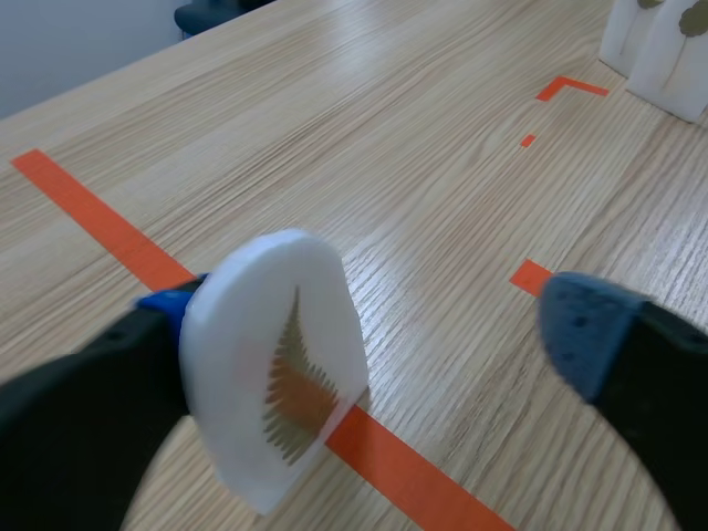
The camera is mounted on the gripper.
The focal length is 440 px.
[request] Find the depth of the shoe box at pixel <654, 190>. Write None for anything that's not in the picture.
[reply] None
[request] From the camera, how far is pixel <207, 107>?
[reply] 33.0 cm
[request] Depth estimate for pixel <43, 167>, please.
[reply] 29.0 cm
